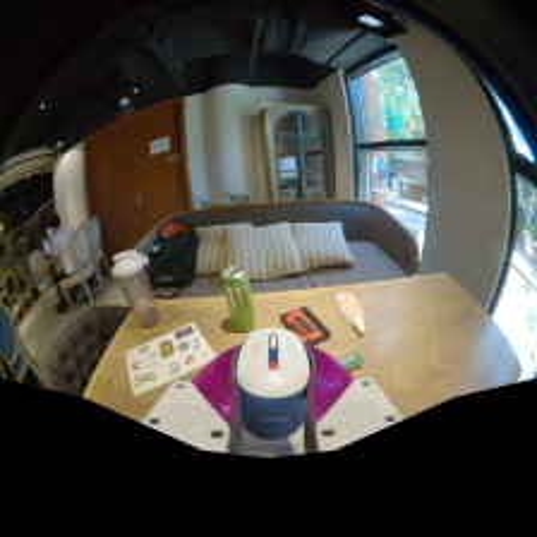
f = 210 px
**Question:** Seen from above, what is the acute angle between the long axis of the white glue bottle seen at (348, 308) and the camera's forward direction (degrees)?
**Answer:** 5°

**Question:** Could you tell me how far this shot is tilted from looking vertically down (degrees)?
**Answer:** 63°

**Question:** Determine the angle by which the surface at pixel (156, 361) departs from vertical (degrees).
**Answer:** 89°

